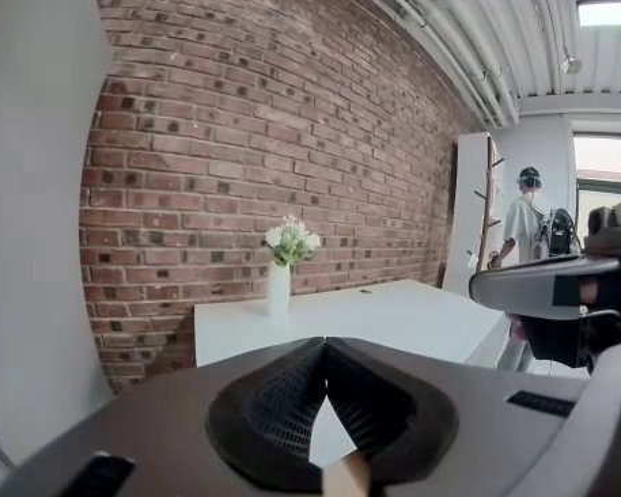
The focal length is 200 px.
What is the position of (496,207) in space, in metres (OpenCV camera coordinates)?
(1.738, -0.376, 1.472)

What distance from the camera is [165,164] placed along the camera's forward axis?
0.543 metres

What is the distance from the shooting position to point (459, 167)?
4.511ft

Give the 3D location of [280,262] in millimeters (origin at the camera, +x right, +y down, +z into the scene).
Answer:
(-88, 42, 605)

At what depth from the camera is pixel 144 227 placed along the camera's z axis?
550 millimetres

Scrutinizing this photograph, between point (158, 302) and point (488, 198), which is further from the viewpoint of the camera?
point (488, 198)

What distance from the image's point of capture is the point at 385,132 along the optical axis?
3.208 ft

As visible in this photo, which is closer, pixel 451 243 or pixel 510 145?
pixel 451 243

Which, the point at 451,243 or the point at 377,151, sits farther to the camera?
the point at 451,243

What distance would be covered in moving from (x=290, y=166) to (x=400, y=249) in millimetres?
846

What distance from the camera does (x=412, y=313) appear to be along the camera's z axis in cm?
76.2

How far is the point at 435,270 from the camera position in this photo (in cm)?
153.9

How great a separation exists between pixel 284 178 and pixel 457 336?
2.769 feet

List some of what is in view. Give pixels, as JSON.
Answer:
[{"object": "person", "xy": [527, 226]}]

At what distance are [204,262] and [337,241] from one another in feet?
1.846

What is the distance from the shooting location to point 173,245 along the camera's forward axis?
60.4 cm

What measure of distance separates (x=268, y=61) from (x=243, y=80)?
14.0cm

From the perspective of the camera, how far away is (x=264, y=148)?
0.690m
